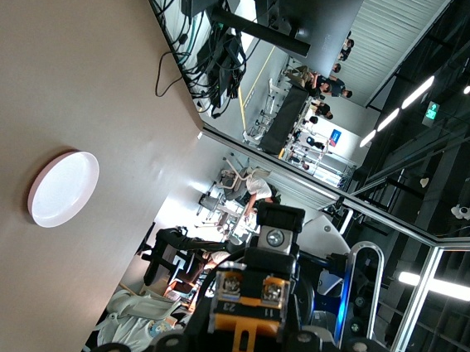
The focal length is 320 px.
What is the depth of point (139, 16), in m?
0.697
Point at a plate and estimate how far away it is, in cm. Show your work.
Location: (63, 186)
Endpoints: (34, 220), (92, 155)
Size in pixels = sqrt((92 - 34)^2 + (220 - 155)^2) = 87 px
Real size: about 18.1 cm
Depth = focal length * real size / size in pixels = 320 * 18.1 / 87 = 66.6 cm
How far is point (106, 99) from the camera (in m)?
0.724
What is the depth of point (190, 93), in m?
1.152
